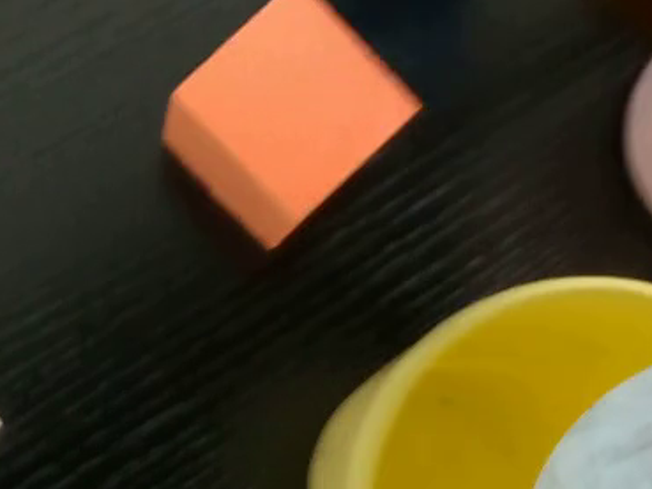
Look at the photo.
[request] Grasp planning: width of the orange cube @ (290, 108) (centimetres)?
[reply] Something like 5.3 cm.
